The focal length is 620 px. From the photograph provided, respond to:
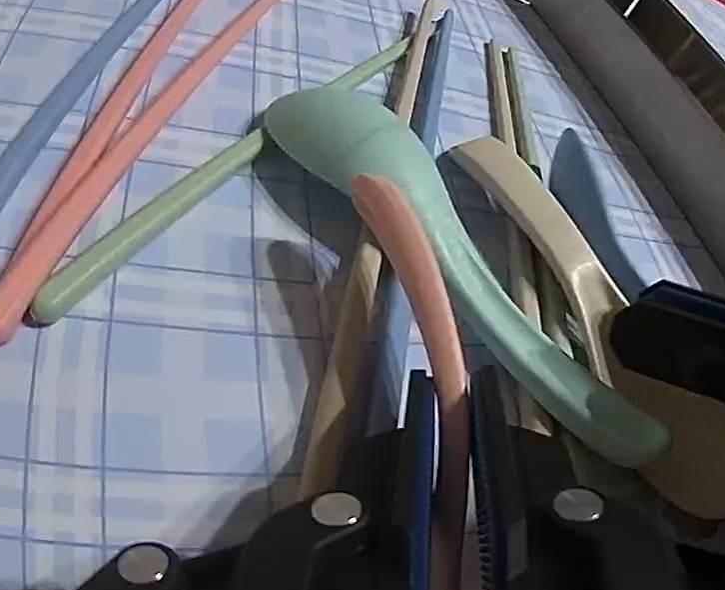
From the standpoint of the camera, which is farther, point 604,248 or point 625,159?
point 625,159

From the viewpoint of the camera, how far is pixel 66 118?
0.156m

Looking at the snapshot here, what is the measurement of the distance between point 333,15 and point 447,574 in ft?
0.698

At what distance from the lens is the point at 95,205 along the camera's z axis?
137 millimetres

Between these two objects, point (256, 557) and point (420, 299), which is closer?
point (256, 557)

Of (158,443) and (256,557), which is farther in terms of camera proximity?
(158,443)

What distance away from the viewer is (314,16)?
0.752 ft

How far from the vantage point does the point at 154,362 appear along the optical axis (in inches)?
5.11

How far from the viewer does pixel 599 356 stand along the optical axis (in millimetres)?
155

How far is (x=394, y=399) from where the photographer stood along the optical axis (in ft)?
0.475

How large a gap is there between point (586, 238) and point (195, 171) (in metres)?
0.115

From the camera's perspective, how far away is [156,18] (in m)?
0.194

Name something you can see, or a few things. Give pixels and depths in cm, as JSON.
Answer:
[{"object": "pink plastic spoon", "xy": [422, 298], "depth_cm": 12.5}]

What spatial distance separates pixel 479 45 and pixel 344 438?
0.207m

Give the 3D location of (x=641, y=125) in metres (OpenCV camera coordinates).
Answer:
(0.131, -0.079, 0.262)

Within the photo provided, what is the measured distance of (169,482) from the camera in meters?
0.117

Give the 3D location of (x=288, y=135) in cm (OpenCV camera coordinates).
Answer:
(-2.1, -4.4, 16.6)

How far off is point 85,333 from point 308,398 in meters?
0.052
